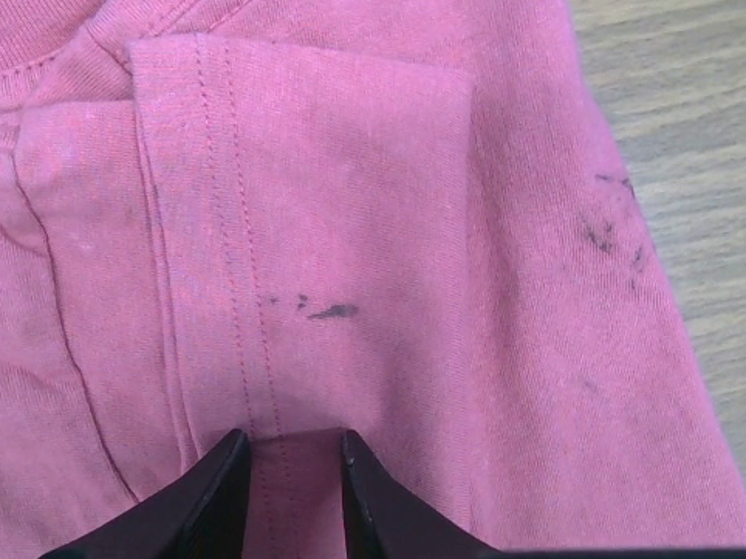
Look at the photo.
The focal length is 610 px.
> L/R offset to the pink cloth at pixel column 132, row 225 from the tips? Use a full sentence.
The lateral shift required before the jaws line up with the pink cloth is 38 mm to the left.
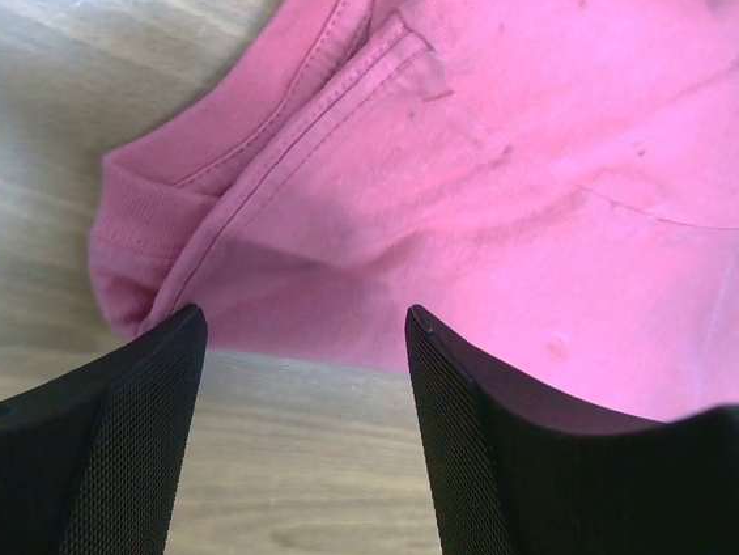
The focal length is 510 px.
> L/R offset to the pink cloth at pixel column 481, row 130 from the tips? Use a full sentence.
The lateral shift required before the jaws line up with the pink cloth is 58 mm to the right.
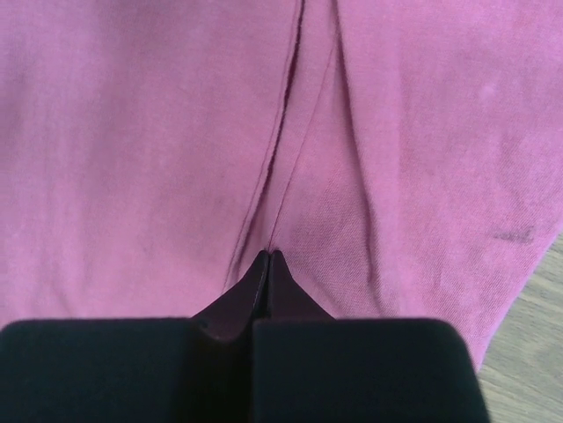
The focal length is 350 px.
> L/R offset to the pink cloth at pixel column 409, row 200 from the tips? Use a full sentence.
The lateral shift required before the jaws line up with the pink cloth is 59 mm to the right.
